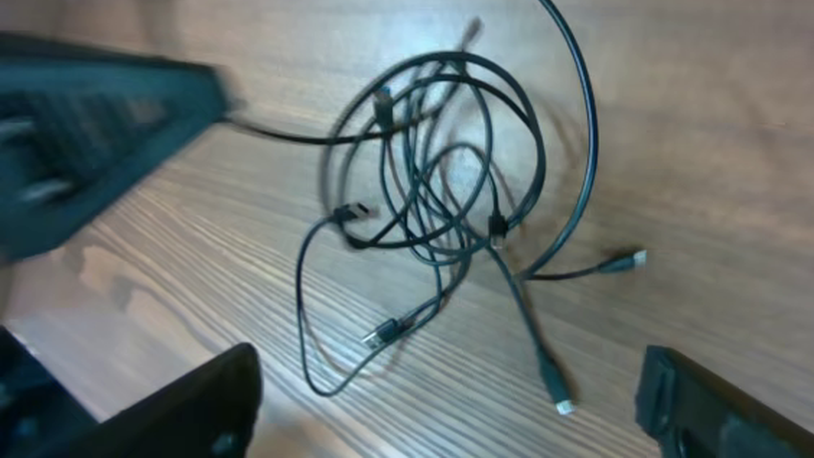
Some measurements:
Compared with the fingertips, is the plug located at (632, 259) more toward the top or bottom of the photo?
top
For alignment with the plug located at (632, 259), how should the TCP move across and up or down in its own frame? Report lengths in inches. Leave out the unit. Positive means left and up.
(-4.1, -3.1)
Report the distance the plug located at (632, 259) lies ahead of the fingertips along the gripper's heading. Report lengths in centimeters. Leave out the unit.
16.6
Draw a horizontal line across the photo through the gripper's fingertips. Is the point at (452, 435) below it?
yes
